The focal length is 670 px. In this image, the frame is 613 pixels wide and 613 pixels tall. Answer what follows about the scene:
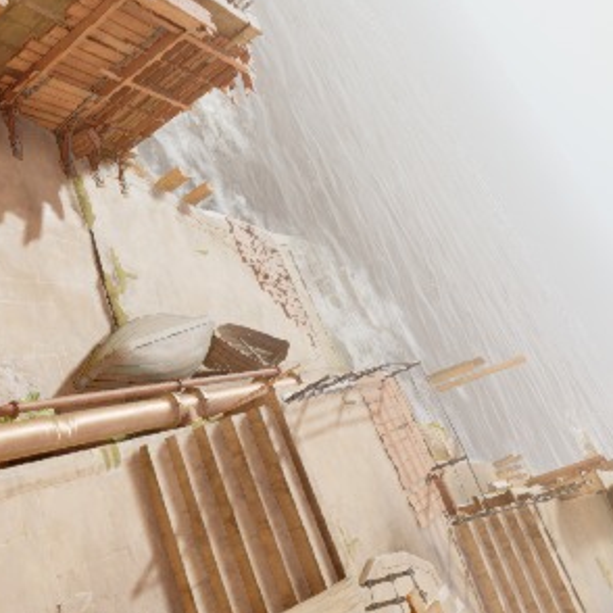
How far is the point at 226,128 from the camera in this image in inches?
1322

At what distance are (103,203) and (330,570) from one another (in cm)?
980

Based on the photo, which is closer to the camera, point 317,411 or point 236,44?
point 317,411

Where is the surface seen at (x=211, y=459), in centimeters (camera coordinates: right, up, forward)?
(-160, -239, 1123)

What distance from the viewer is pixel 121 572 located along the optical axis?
9559mm

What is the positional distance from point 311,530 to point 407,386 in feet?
93.0

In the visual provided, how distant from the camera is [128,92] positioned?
1522cm

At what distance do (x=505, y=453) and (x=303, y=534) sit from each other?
40371 millimetres

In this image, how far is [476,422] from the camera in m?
47.2

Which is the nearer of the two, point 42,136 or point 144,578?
point 144,578

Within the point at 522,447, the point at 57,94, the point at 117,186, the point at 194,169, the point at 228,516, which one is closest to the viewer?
the point at 228,516

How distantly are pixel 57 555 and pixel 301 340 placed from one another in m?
19.1

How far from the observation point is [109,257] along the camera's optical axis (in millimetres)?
15449

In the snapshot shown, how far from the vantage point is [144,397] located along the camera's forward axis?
47.1ft

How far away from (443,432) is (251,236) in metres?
15.5

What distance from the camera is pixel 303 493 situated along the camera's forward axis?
473 inches

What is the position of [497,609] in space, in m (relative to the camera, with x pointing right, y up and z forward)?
(3.77, -6.10, 15.94)

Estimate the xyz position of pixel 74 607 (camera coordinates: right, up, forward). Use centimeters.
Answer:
(-292, -364, 862)

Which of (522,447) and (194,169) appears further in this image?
(522,447)

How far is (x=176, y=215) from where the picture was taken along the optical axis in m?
20.6

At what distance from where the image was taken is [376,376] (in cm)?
1651

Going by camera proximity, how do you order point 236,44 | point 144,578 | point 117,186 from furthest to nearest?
point 117,186 > point 236,44 > point 144,578

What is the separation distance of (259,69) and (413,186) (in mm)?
27282
